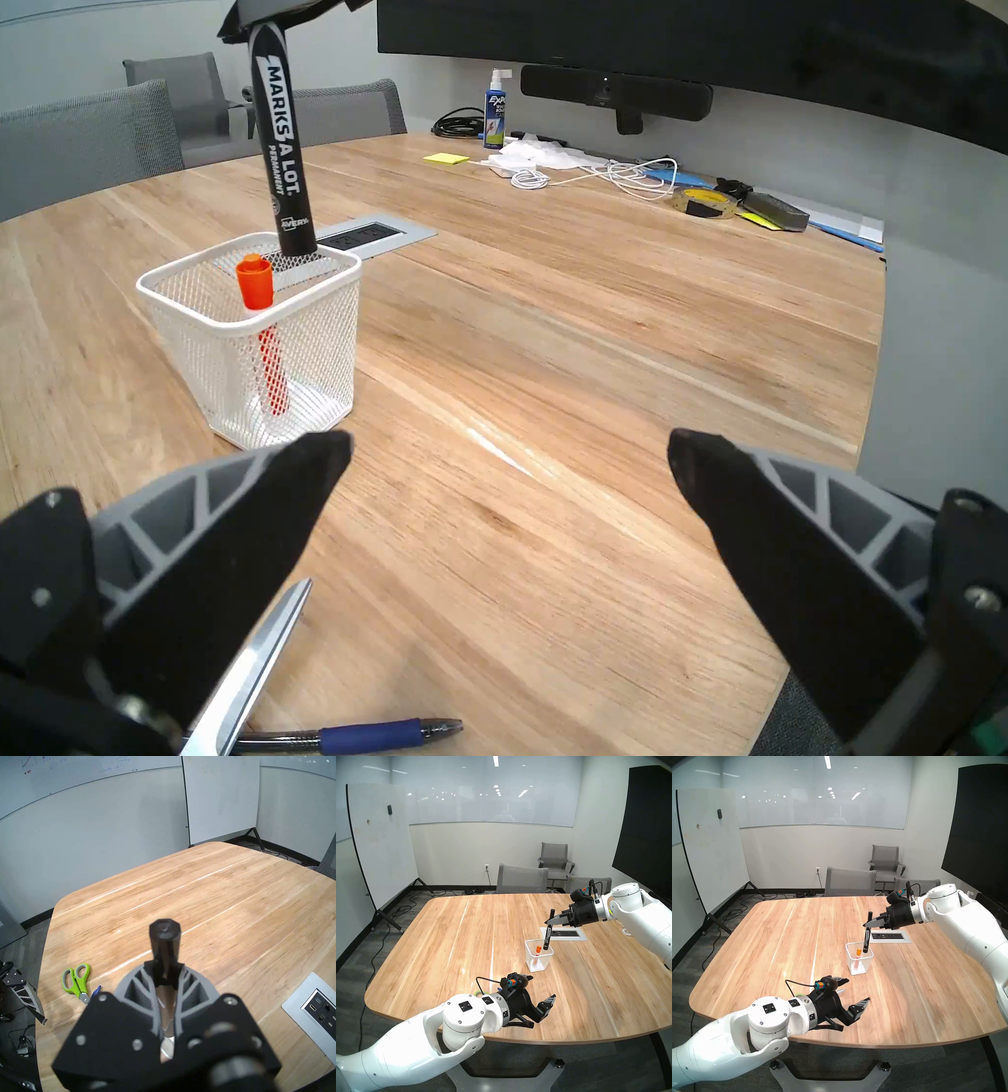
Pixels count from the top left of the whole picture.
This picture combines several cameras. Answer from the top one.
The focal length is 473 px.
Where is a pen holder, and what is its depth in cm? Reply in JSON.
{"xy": [326, 346], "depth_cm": 26.6}
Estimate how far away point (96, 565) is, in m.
0.050
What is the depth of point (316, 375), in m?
0.268
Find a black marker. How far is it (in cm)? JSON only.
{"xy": [283, 136], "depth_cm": 21.9}
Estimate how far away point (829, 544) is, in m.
0.061
